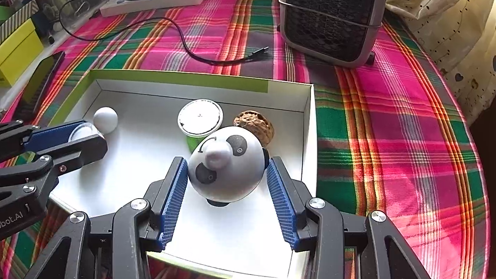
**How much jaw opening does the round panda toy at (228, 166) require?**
Approximately 4.4 centimetres

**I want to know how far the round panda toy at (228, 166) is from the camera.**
Approximately 10.6 centimetres

